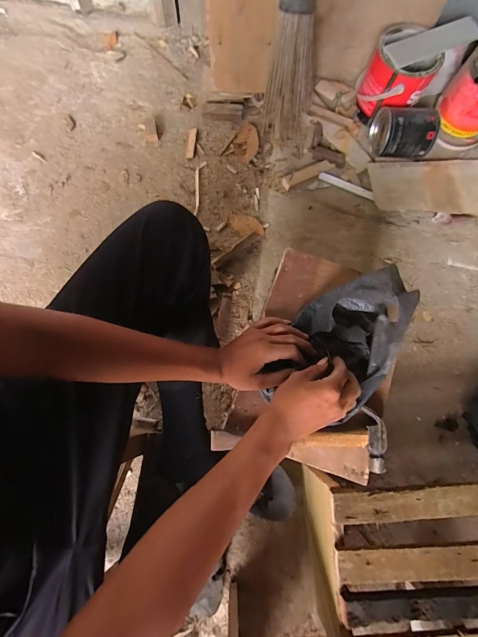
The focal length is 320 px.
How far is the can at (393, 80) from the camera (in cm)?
77.9
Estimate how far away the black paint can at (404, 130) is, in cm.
77.8
